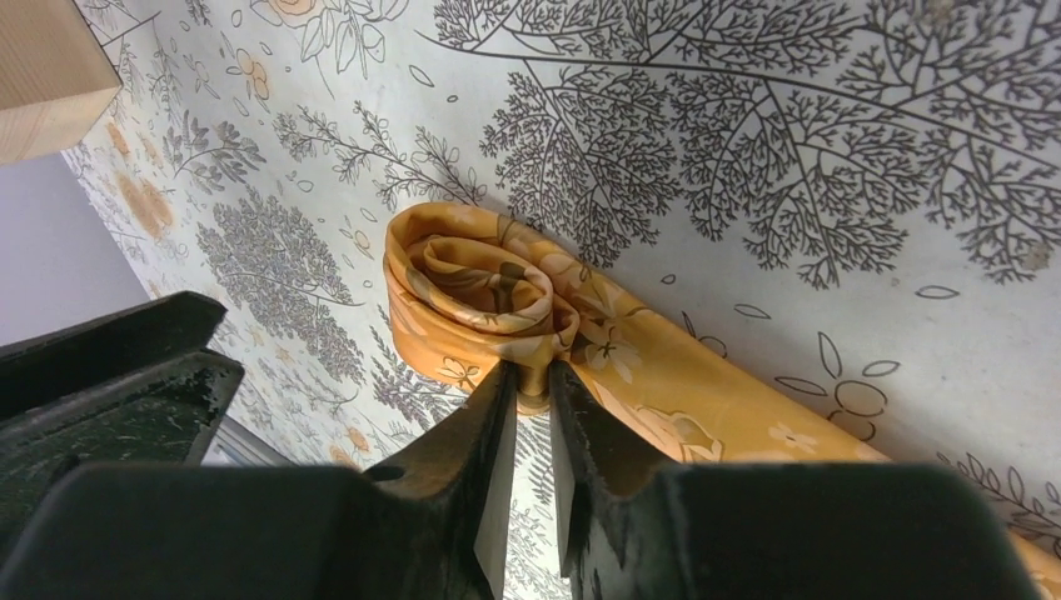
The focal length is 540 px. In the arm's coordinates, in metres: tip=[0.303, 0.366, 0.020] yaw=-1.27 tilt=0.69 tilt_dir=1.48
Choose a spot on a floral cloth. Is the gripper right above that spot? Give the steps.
Floral cloth: pixel (496, 296)
Spot straight below the gripper: (564, 343)
Error right in the image ≈ -0.008 m
Error up in the image ≈ 0.025 m
Image right, in the arm's axes = (cos(yaw), sin(yaw)) = (cos(-1.27), sin(-1.27)) = (0.296, -0.955)
Image up, in the arm's axes = (-sin(yaw), cos(yaw)) = (0.955, 0.296)
Move = error right · image right + error up · image up = -0.008 · (0.296, -0.955) + 0.025 · (0.955, 0.296) = (0.022, 0.015) m
Target = tip + move = (0.303, 0.366) + (0.022, 0.015) = (0.325, 0.381) m
Distance to move = √(0.022² + 0.015²) = 0.027 m
Lined up (within 0.02 m)? 0.027 ≥ 0.02, so no
